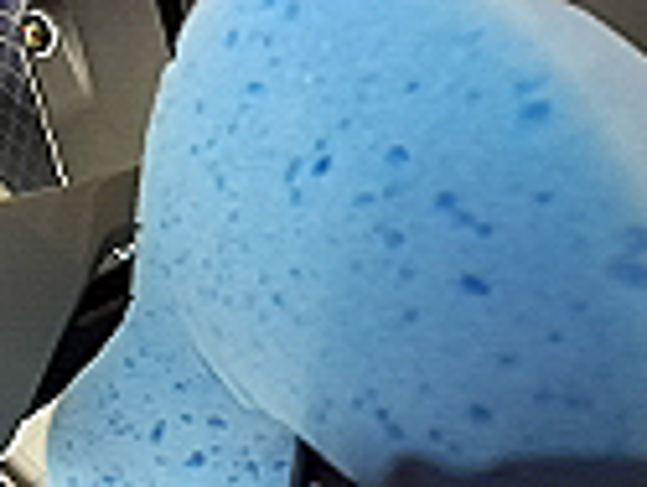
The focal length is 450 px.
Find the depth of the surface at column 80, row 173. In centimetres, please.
56.1
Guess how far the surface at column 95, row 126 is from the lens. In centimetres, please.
53.5
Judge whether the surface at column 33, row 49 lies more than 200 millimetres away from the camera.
Yep
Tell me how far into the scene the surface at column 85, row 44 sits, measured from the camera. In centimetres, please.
50.7
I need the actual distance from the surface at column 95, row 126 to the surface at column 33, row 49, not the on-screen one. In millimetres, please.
124
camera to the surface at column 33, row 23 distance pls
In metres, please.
0.503
